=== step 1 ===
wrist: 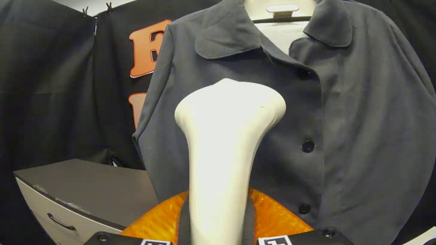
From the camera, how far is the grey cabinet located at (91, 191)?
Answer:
About 384 mm from the camera.
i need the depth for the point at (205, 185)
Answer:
Somewhere near 112 mm.
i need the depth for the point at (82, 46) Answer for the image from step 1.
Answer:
Roughly 956 mm.
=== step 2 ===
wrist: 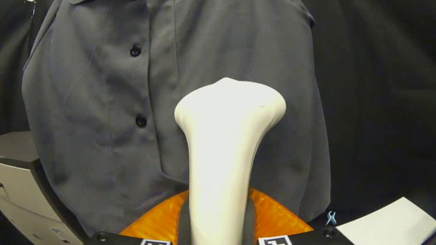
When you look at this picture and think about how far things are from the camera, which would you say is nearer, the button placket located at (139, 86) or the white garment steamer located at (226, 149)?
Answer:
the white garment steamer
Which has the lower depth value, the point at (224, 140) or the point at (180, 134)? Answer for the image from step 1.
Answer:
The point at (224, 140) is the nearer one.
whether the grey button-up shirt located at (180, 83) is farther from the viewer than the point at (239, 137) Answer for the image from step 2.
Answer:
Yep.
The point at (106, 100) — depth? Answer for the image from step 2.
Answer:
About 221 mm from the camera.
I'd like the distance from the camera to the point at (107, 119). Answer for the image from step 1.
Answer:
Approximately 1081 mm.
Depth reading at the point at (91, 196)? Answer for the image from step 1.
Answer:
It's 352 mm away.
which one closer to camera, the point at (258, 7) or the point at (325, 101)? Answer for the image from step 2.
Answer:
The point at (258, 7) is nearer the lens.
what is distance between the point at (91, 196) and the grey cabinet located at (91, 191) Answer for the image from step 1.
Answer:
Straight line: 38 mm.
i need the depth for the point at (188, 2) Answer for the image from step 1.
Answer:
Looks like 952 mm.
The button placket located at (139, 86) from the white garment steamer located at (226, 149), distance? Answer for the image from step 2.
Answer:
Just about 150 mm.
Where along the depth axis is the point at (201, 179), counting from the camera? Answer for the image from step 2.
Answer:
I'd estimate 116 mm.
